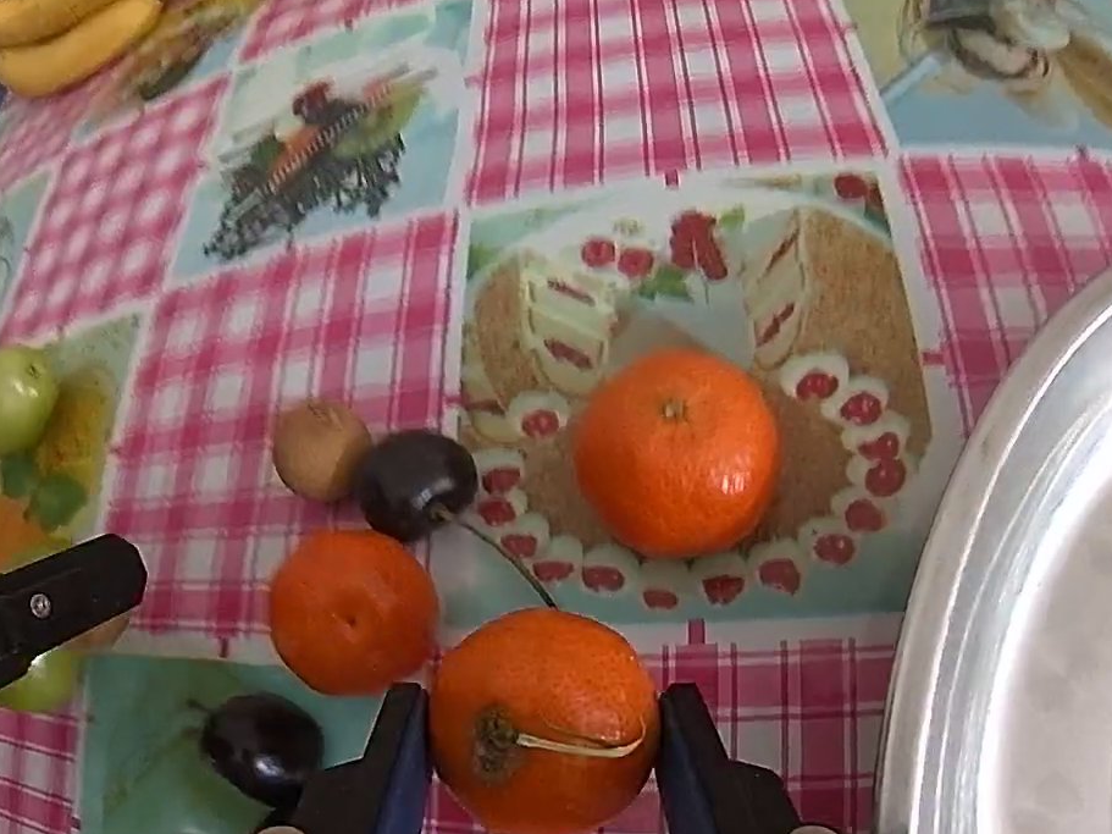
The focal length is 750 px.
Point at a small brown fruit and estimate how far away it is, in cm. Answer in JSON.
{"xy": [319, 437], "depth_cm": 16.9}
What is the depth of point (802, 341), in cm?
16.1
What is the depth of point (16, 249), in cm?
29.7
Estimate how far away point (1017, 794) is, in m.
0.118
